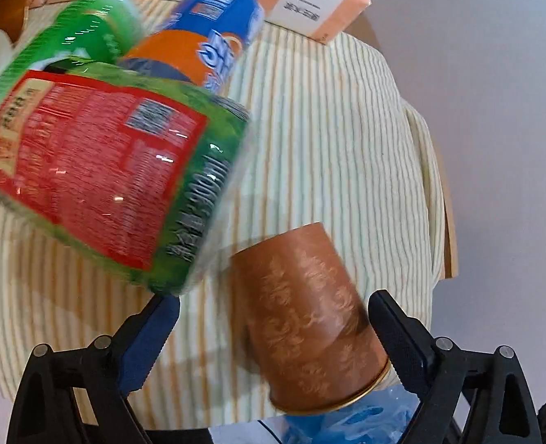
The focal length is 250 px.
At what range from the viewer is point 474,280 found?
22.15 inches

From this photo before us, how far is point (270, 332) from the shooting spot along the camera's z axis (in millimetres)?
105

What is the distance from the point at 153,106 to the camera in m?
0.062

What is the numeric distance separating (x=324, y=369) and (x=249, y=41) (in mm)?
199

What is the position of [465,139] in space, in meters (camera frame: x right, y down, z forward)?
(0.635, -0.269, 0.618)

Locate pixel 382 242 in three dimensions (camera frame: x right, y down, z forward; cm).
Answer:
(9.6, 1.9, 20.5)

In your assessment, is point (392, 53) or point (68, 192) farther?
point (392, 53)

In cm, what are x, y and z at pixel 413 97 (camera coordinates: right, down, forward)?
(57.1, -50.5, 81.7)

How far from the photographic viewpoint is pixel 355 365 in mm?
95

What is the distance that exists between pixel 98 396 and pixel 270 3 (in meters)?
0.299

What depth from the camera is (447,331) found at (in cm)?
61.5

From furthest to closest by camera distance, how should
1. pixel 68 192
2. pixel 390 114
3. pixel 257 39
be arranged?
pixel 390 114
pixel 257 39
pixel 68 192

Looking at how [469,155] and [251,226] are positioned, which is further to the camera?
[469,155]

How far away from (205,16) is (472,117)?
87.7 centimetres

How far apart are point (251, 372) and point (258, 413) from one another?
34mm

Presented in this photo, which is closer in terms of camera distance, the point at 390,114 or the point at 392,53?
the point at 390,114

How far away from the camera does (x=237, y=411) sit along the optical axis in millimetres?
129

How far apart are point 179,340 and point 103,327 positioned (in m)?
0.046

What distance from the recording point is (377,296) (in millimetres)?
102

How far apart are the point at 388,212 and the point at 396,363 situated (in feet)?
0.541

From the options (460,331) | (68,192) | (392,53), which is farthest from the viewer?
(392,53)

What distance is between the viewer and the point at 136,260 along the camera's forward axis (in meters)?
0.064

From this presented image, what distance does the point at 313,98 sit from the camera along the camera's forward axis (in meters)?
0.209
